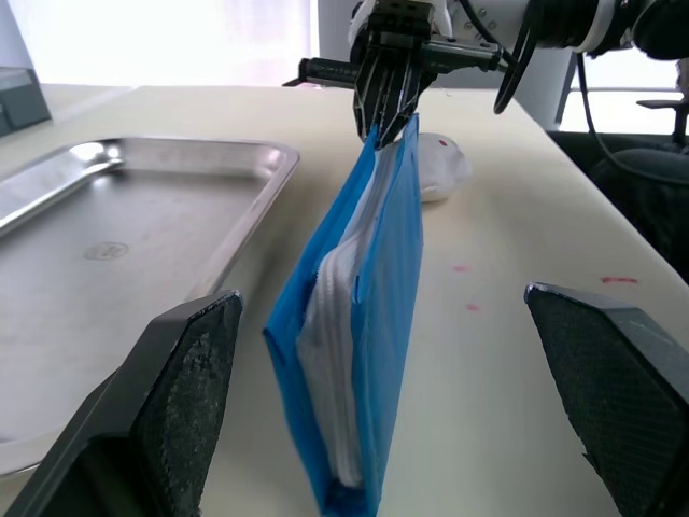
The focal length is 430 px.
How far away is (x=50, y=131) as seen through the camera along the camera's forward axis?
493mm

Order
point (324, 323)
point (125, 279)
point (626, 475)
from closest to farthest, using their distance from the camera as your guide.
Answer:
point (626, 475) → point (324, 323) → point (125, 279)

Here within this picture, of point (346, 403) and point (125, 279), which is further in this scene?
point (125, 279)

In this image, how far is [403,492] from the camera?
0.492 ft

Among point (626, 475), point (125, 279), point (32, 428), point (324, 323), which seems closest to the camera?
point (626, 475)

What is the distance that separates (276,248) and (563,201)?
229 millimetres

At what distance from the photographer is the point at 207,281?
20.2 centimetres

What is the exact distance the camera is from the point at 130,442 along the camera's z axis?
0.055m

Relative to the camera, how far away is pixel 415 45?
0.242 metres

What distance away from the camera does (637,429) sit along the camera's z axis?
0.064 m

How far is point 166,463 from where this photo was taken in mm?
63

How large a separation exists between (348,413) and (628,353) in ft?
0.237

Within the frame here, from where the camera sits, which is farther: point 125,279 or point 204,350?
point 125,279

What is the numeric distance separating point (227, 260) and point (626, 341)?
0.608 feet

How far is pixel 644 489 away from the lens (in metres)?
0.063

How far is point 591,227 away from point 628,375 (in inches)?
10.76

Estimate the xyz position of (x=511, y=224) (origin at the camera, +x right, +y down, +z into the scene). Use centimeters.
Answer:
(12.1, -2.5, 30.6)

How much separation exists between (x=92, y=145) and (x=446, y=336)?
0.339 metres

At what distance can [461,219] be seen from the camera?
0.314 meters

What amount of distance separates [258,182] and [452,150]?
156 millimetres

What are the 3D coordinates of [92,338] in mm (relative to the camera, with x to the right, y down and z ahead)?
(-125, 39, 208)

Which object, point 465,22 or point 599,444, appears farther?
point 465,22

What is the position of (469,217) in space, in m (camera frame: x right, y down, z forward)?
(0.094, -0.031, 0.317)
